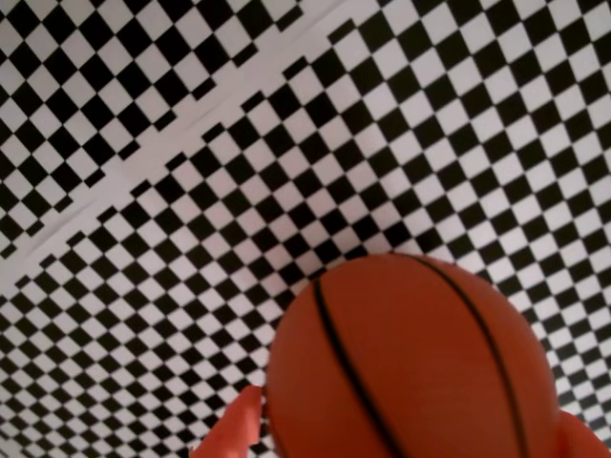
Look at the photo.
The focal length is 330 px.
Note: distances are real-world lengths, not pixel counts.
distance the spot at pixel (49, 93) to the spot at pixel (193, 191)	1.5 inches.
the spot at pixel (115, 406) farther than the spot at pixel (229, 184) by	1.2 inches.
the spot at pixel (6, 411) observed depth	4.6 inches.
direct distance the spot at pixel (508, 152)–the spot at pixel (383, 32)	1.7 inches.
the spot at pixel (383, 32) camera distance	2.9 inches.
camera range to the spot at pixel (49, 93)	3.1 inches.
